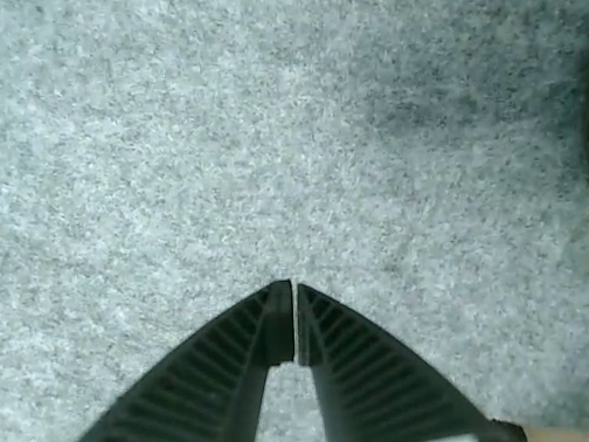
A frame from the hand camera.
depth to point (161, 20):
174 millimeters
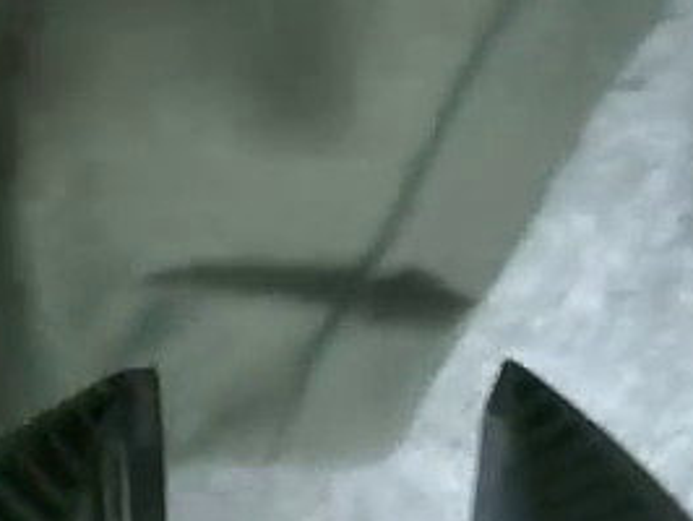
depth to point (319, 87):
159 millimeters
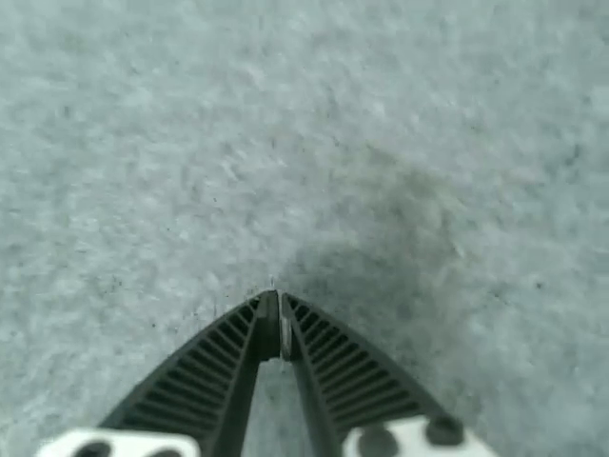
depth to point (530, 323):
176 millimeters
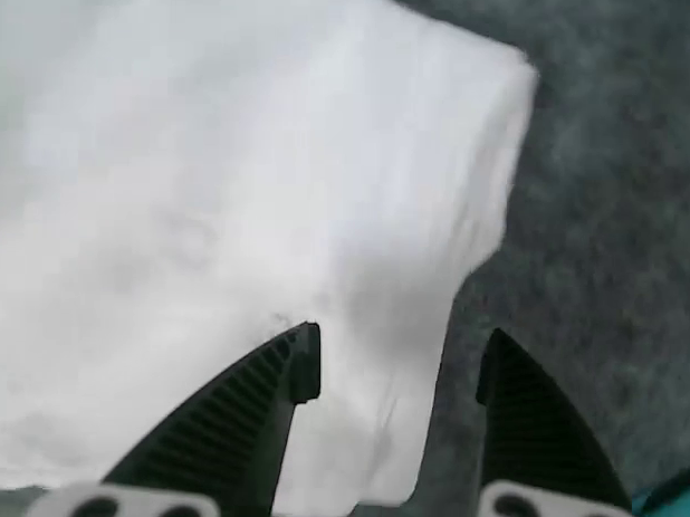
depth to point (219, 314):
157 millimeters
